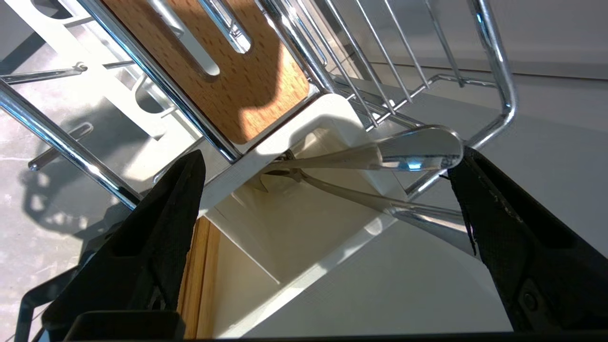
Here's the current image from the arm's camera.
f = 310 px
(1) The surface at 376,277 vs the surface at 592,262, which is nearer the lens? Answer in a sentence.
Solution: From the camera's viewpoint, the closer of the surface at 376,277 and the surface at 592,262 is the surface at 592,262.
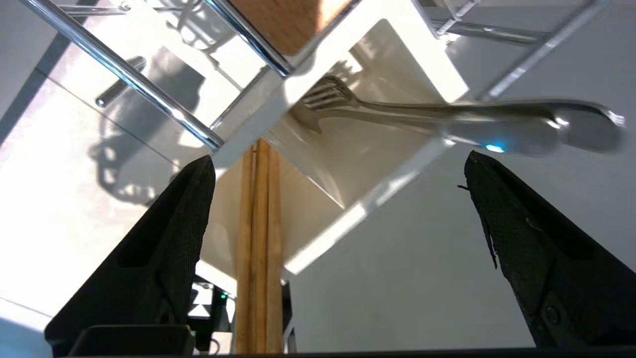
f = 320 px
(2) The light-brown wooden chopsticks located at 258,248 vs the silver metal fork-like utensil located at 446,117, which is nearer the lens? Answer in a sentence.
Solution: From the camera's viewpoint, the closer of the light-brown wooden chopsticks located at 258,248 and the silver metal fork-like utensil located at 446,117 is the silver metal fork-like utensil.
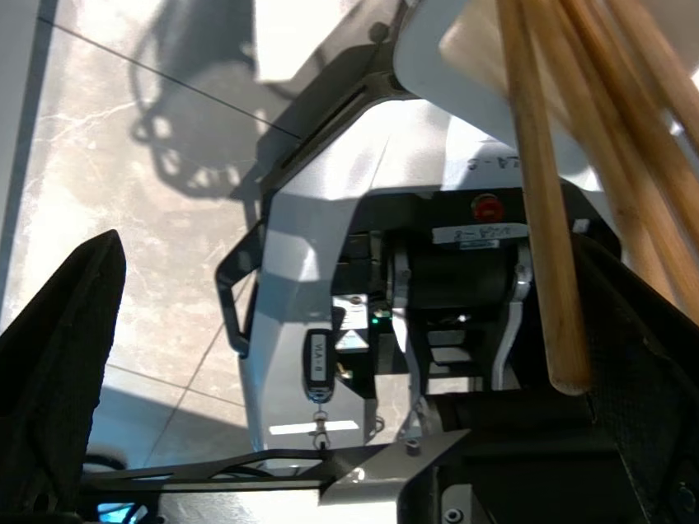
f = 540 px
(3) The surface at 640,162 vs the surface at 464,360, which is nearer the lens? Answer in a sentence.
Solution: From the camera's viewpoint, the closer of the surface at 640,162 and the surface at 464,360 is the surface at 640,162.
